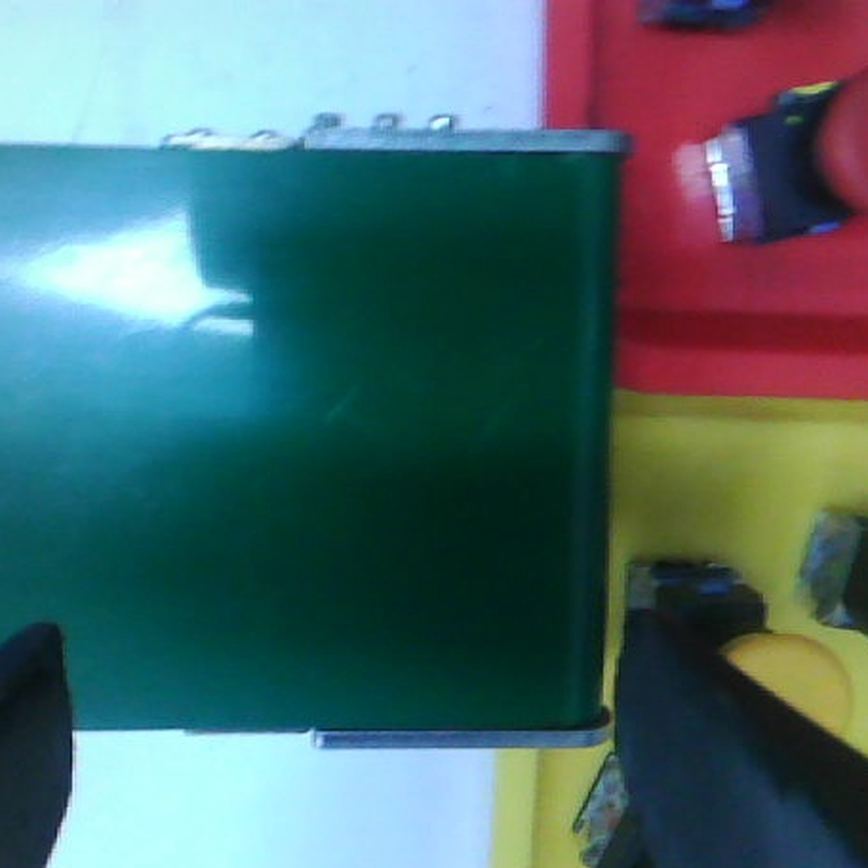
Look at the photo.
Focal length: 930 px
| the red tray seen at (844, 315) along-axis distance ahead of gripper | 199 mm |
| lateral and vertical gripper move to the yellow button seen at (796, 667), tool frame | Right 111 mm and down 68 mm |
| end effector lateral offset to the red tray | Right 156 mm |
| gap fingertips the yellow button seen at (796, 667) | 168 mm |
